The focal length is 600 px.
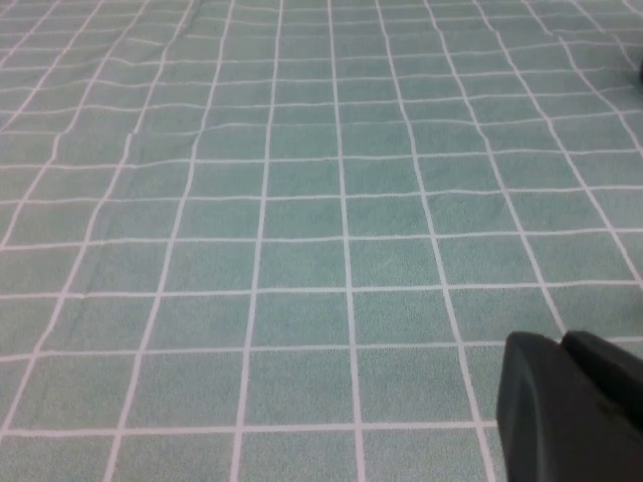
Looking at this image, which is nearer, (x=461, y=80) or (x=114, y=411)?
(x=114, y=411)

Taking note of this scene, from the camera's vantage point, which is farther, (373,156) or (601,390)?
(373,156)

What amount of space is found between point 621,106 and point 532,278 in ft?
0.661

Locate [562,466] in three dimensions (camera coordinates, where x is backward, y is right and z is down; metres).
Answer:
(-0.066, 0.026, 0.023)

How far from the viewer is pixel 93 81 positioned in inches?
19.88

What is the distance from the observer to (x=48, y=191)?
0.389 m

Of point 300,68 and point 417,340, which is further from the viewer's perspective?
point 300,68

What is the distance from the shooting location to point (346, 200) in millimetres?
368

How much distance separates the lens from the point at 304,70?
50.5cm

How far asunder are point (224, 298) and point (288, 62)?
0.911 ft

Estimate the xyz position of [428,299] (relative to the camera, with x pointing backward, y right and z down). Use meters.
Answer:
(-0.302, 0.055, 0.025)

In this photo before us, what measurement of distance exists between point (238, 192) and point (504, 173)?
167mm

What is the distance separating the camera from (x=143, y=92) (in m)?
0.487

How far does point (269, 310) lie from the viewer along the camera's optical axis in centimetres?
30.2

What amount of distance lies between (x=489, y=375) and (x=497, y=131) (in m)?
0.211

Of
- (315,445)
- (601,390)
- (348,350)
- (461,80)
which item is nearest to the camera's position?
(601,390)

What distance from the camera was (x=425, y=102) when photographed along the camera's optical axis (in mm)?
455

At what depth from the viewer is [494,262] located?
32.1 centimetres

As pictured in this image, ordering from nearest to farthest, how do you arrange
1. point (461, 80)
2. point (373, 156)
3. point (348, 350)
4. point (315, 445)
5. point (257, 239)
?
point (315, 445) < point (348, 350) < point (257, 239) < point (373, 156) < point (461, 80)

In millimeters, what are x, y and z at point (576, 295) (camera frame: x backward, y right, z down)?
(-300, 127, 23)

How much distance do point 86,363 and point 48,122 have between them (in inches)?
9.73

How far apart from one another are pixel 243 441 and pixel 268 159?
210 mm

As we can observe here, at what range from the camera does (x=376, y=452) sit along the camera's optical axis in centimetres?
24.1
